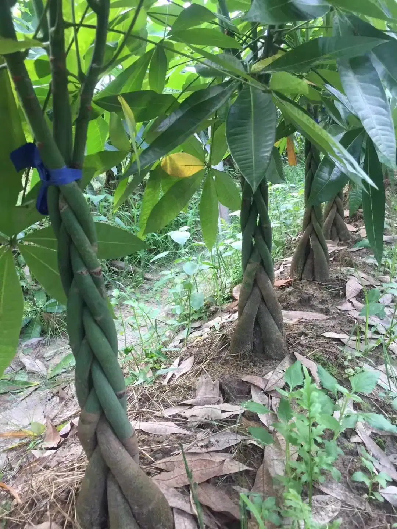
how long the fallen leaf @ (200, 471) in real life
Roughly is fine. About 17 centimeters.
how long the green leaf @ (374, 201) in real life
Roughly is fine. About 24 centimeters.
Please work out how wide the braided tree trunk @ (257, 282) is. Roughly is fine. About 7 centimeters.
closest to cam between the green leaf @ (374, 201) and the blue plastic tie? The blue plastic tie.
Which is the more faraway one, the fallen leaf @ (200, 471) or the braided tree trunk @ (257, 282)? The braided tree trunk.
